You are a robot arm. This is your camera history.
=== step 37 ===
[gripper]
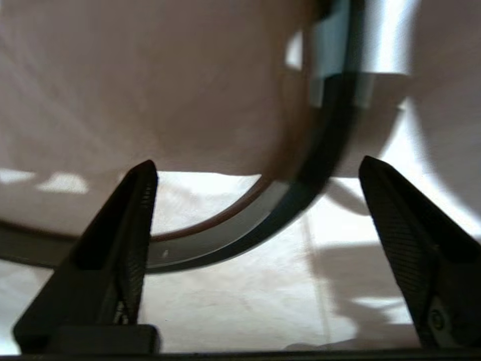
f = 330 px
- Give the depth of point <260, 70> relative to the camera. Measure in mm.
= 126
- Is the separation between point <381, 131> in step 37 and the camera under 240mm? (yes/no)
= yes
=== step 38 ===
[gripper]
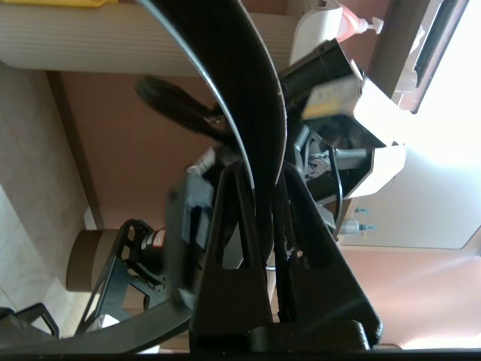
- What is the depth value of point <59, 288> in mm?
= 1189
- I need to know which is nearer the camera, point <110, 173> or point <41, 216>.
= point <41, 216>
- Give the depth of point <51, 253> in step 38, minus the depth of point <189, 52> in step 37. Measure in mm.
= 1009
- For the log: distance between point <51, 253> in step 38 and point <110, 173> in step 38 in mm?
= 375
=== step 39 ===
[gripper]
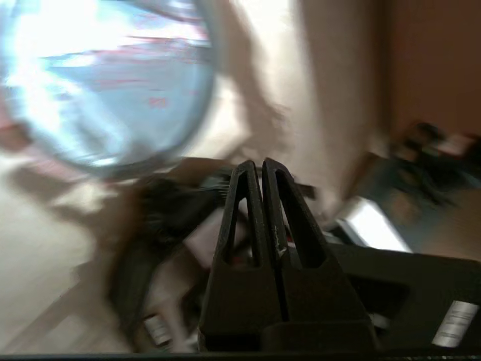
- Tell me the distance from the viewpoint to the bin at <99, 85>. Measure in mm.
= 405
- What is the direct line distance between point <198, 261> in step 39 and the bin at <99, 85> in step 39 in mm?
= 314
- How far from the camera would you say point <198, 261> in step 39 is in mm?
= 552
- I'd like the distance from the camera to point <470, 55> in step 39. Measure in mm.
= 1022
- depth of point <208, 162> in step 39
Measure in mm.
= 849
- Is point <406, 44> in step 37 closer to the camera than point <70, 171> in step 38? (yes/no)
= yes
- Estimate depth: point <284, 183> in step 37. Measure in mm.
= 167
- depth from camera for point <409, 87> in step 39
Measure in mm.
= 1224
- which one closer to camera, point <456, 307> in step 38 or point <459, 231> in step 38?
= point <459, 231> in step 38
